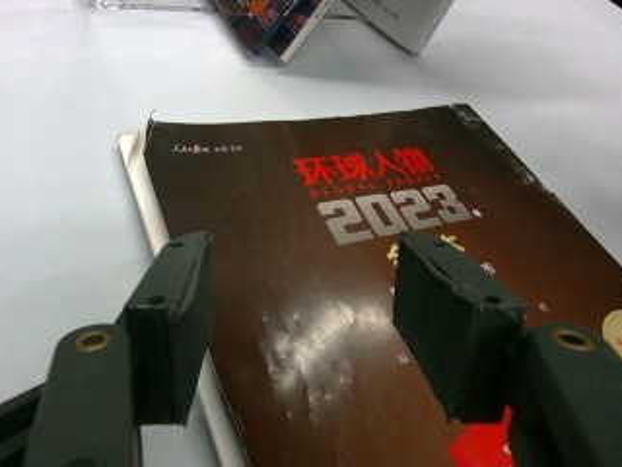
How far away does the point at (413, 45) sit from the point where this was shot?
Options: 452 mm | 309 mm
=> 309 mm
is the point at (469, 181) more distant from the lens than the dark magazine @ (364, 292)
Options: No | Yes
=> Yes
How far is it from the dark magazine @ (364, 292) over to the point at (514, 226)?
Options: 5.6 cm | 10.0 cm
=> 10.0 cm
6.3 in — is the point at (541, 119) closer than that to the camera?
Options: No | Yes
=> No
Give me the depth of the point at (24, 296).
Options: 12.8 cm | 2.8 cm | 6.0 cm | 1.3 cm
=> 12.8 cm
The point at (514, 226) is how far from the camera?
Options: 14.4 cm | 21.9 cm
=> 21.9 cm
